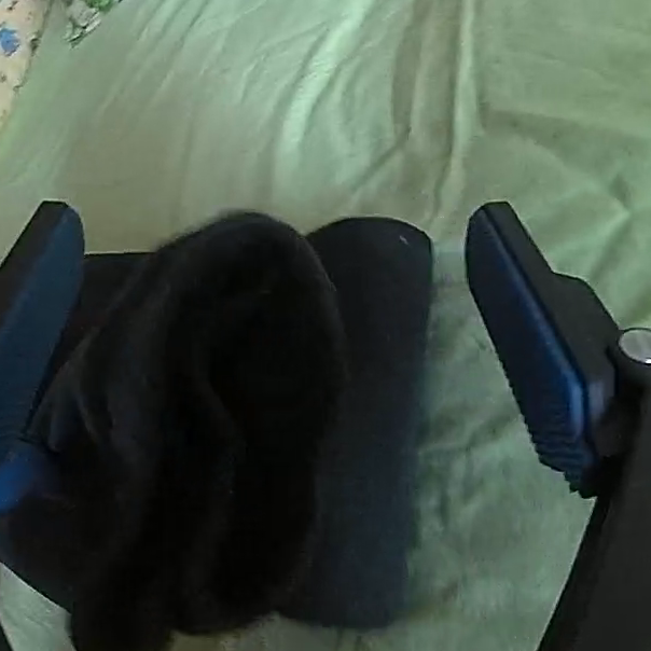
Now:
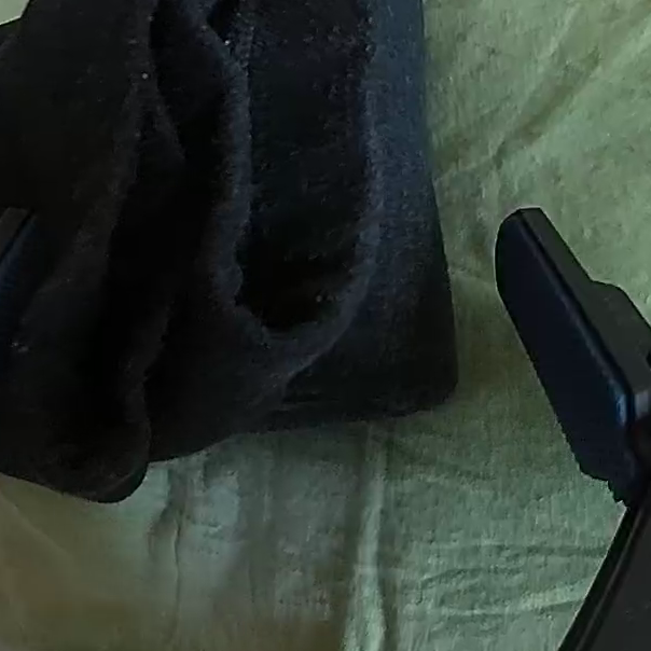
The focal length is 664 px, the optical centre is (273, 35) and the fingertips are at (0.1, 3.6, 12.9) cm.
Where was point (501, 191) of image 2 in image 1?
[466, 475]
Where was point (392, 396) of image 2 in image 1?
[359, 615]
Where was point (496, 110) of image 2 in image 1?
[476, 402]
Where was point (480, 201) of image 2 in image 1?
[449, 477]
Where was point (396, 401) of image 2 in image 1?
[362, 618]
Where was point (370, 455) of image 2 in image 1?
[343, 648]
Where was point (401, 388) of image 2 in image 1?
[366, 611]
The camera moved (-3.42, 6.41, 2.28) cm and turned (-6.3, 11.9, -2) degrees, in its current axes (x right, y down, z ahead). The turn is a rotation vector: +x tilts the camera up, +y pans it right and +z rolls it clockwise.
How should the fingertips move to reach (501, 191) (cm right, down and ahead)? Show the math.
Same point in image 1: (466, 475)
Lens distortion: too large to triangulate
Depth by eye ≈ 13.5 cm
Right of the camera ≈ 4.9 cm
Down from the camera ≈ 3.4 cm
Offset = (right, down, depth) − fingertips = (4.9, 3.4, 13.5) − (0.1, 3.6, 12.9) = (4.8, -0.2, 0.6) cm
Is that point where the fingertips would close? maybe
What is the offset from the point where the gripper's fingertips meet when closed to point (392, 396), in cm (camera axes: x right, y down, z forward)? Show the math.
Same point in image 1: (359, 615)
Lens distortion: significant, but it mostly cancels in the depth
With the camera's turn undone = (359, 615) rotated by (6.3, -11.9, 2) degrees = (202, 496)
Parallax in x = 202 − 392 = -190 px
Pixels from centre = 202 − 273 = -71 px
Depth = (focal length × move right − pixels from centre × move ahead) ÷ parallax = (664 × (-3.42) − (-71) × 2.28) ÷ (-190) = (-2270.88 − (-161.88)) ÷ (-190) = -2109 ÷ (-190) = 11.1 cm
Right of the camera ≈ 2.3 cm
Down from the camera ≈ 6.8 cm
Offset = (right, down, depth) − fingertips = (2.3, 6.8, 11.1) − (0.1, 3.6, 12.9) = (2.2, 3.2, -1.8) cm
Is that point where the fingertips would close? no
